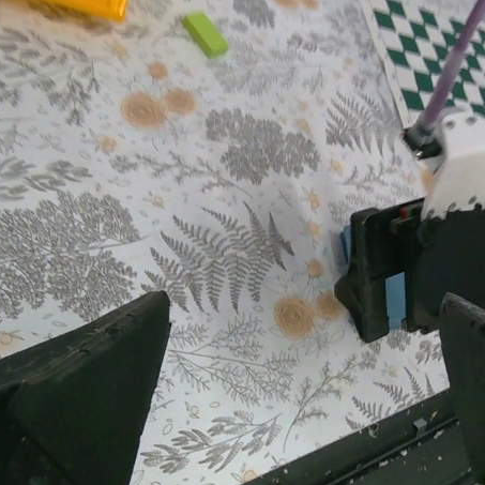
- Please find the distance between the lime-green block and the gripper's fingertips. Answer in mm. A rough figure will do. Return JSON.
- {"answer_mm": 441}
